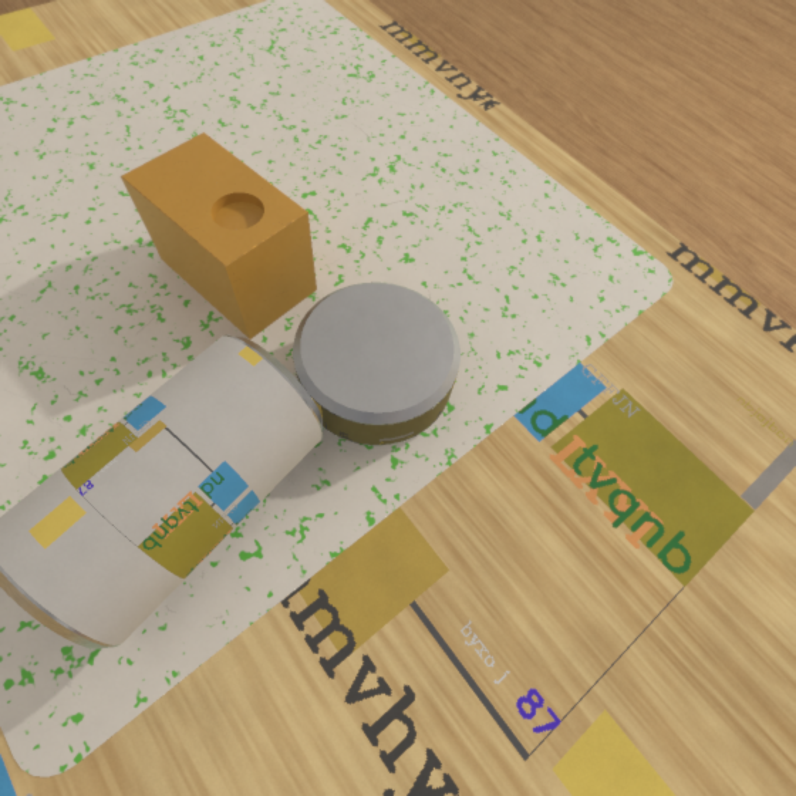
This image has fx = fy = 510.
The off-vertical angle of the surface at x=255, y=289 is 0°.
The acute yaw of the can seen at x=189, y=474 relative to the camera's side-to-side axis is 51°.
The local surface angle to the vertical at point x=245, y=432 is 54°.
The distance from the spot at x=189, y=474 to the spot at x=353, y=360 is 9.4 centimetres.
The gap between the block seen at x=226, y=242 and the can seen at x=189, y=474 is 2.8 centimetres.
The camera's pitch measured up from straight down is 28°.
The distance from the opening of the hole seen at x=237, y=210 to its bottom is 0.6 centimetres.
